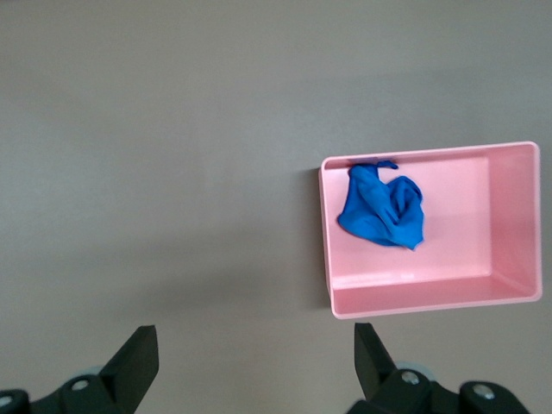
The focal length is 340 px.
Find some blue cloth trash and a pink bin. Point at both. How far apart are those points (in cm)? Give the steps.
Blue cloth trash: at (384, 208), depth ≈ 52.5 cm
Pink bin: at (509, 215), depth ≈ 54.9 cm
Gap in the image plane ≈ 21.7 cm
Depth gap = 54.9 - 52.5 = 2.4 cm
Straight-line distance = sqrt(gap in the image plane^2 + depth gap^2) = sqrt(21.7^2 + 2.4^2) = 21.8 cm
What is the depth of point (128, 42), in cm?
55.5
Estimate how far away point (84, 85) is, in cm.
56.0
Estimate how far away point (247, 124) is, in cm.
57.1
